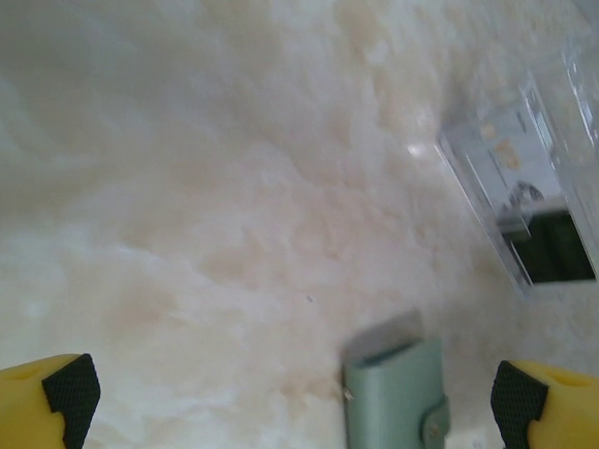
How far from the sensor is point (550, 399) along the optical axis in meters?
0.075

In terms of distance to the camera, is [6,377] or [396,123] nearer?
[6,377]

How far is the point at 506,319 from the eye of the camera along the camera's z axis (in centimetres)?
36.4

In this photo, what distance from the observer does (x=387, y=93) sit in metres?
0.268

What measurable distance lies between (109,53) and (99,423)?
0.145m

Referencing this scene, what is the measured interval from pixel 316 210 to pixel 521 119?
0.167 meters

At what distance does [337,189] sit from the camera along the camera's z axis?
0.236m

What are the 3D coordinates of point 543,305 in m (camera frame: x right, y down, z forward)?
(0.250, 0.082, 0.416)

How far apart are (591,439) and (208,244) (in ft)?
0.493

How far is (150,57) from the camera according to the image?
0.558 feet

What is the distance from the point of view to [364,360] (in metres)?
0.238

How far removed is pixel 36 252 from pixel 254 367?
4.27 inches

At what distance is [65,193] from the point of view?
0.486 feet

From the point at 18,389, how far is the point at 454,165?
306 mm

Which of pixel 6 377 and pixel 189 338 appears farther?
pixel 189 338

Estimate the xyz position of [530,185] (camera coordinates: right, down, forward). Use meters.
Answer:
(0.176, -0.030, 0.312)

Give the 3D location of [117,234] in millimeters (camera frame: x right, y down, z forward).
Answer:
(-72, 4, 159)

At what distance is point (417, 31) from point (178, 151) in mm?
209

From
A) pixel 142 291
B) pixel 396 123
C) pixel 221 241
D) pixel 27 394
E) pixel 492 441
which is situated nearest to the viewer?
pixel 27 394

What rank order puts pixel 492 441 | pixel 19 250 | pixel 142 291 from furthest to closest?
pixel 492 441
pixel 142 291
pixel 19 250

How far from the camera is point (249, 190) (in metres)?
0.199

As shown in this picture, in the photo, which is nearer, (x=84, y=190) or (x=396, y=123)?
(x=84, y=190)

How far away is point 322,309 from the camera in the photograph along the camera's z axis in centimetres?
22.6
